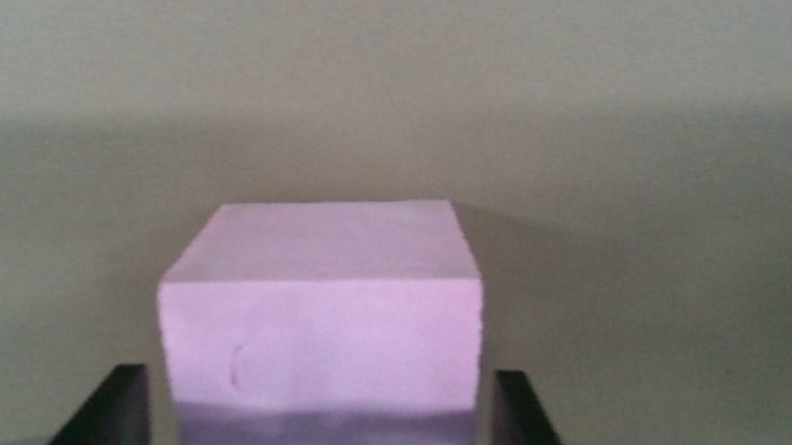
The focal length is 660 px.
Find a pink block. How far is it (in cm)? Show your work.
Location: (320, 332)
Opposite edges: (169, 375), (480, 371)
Span in the image = √((480 − 169)² + (375 − 371)²) = 311 px
Real span ≈ 6.0 cm
Depth = focal length × real span / span in the image = 660 × 6.0 / 311 = 12.7 cm
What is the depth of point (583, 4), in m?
0.17
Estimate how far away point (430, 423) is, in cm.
12.9
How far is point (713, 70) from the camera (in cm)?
17.0
